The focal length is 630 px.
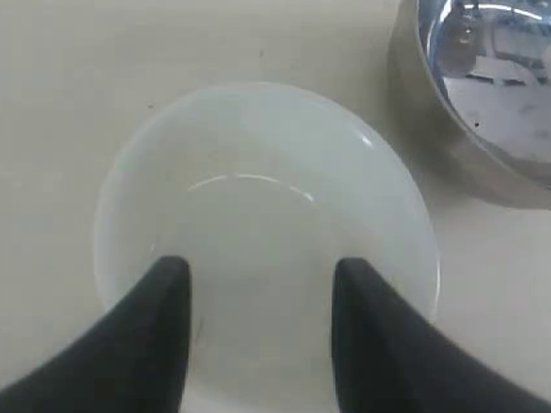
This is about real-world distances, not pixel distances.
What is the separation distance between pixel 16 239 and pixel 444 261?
7.52 inches

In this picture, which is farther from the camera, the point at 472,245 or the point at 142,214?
the point at 472,245

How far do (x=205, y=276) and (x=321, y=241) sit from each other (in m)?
0.055

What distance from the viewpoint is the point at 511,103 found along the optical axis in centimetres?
31.8

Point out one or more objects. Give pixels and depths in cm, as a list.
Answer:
- white bowl (256, 218): 28.1 cm

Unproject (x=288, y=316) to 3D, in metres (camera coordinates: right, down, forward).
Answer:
(0.005, 0.046, 0.271)

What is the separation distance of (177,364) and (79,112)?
19.8 cm

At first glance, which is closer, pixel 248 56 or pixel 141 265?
pixel 141 265

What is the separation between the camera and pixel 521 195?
0.892 ft

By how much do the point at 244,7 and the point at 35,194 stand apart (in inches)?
5.63

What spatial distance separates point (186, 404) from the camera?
0.760 feet

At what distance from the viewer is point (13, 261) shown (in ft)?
0.824

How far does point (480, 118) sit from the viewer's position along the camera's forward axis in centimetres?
31.3

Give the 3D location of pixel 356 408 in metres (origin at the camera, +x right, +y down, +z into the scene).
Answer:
(0.013, 0.033, 0.107)

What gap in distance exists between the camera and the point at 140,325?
0.293 feet

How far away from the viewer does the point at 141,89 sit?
0.292m

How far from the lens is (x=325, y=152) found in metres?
0.270

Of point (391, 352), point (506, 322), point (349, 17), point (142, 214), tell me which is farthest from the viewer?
point (349, 17)
